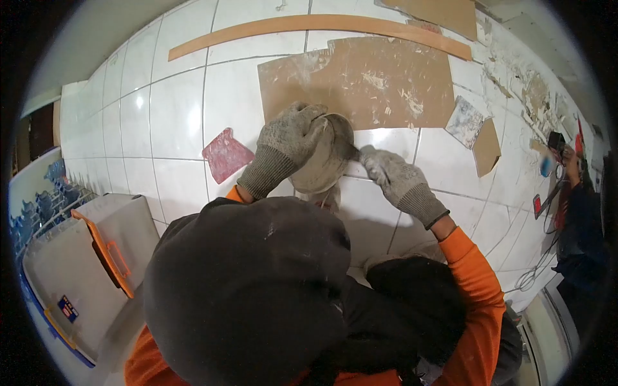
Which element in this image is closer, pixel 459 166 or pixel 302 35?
pixel 302 35

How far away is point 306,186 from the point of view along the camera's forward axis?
43.6 cm

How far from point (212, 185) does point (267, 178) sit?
0.383 meters

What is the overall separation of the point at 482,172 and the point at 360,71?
44.4 cm

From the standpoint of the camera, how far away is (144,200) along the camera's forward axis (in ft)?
2.035

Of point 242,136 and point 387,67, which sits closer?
point 387,67

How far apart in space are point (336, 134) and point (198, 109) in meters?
0.419

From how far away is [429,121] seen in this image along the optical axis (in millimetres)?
398

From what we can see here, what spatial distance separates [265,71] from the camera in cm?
40.5

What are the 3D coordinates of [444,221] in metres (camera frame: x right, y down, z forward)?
(0.237, 0.038, 0.301)

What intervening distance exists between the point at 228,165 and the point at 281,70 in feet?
0.992

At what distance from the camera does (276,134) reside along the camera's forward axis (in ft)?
0.936

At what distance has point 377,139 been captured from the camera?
1735 millimetres

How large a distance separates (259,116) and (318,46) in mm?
234

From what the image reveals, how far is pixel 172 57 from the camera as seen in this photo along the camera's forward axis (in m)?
0.391

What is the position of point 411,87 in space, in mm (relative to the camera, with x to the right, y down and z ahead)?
(231, -268, 372)

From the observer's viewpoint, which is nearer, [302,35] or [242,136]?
[302,35]

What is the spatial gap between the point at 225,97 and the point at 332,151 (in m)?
0.328

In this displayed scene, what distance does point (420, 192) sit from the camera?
0.327 meters

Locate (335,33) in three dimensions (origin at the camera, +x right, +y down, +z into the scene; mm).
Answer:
(53, -401, 348)

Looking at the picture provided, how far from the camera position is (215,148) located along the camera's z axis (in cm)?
51.6
